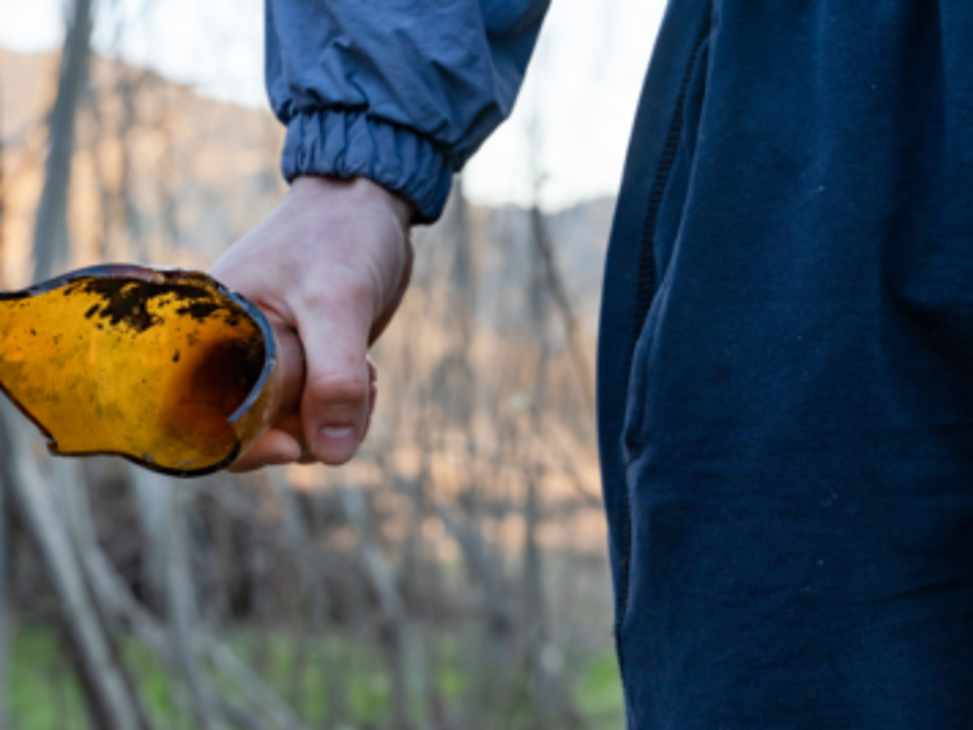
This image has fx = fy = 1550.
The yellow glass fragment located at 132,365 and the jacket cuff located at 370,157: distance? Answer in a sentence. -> The segment joining the yellow glass fragment located at 132,365 and the jacket cuff located at 370,157 has a length of 15.7 centimetres.
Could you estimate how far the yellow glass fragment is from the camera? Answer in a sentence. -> The yellow glass fragment appears at a camera distance of 64.5 centimetres.
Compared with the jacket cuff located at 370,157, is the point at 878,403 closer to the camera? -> Yes.
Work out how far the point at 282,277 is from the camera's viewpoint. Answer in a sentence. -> From where the picture was taken, the point at 282,277 is about 67.9 centimetres away.
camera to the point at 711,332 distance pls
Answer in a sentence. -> From the lens, the point at 711,332 is about 63.3 centimetres away.
